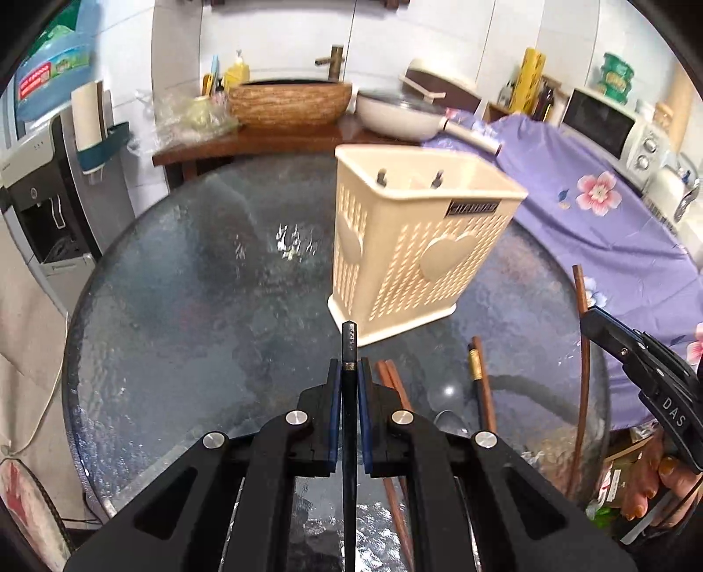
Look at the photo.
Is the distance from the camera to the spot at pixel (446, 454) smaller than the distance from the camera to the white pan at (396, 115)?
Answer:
yep
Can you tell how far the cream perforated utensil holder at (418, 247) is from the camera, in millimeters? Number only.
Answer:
170
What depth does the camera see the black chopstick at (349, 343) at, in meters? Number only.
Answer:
0.120
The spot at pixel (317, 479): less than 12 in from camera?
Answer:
yep
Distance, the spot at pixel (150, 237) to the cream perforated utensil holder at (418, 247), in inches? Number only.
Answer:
14.7
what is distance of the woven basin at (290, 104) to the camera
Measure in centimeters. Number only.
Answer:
55.9
